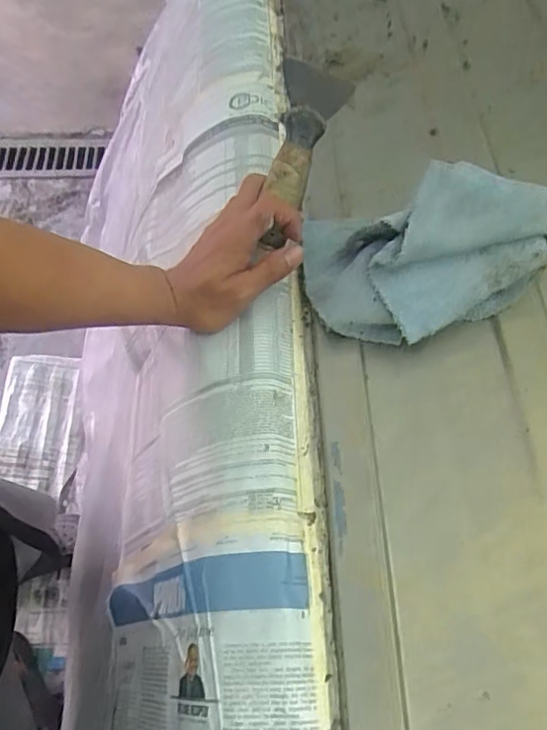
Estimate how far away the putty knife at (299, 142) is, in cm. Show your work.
Edges: (305, 62), (278, 248)
Physical span across the view: about 15.3 cm
Apparent span = sqrt((305 - 278)^2 + (248 - 62)^2) = 188 px
Focal length: about 560 px
Distance = focal length * physical span / apparent span = 560 * 15.3 / 188 = 45.6 cm
